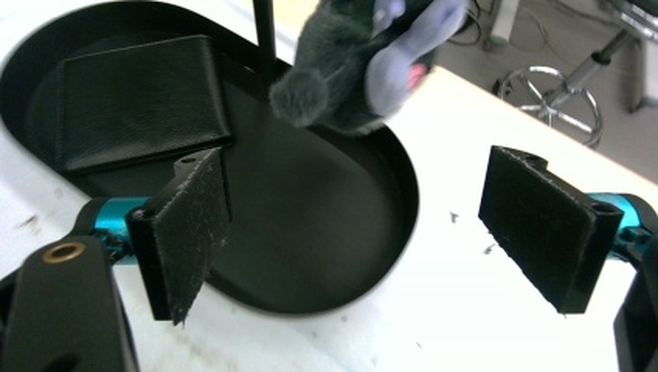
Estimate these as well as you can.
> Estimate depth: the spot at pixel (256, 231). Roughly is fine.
~22 centimeters
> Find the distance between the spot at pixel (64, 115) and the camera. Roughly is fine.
~23 centimeters
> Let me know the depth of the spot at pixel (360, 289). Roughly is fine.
~21 centimeters
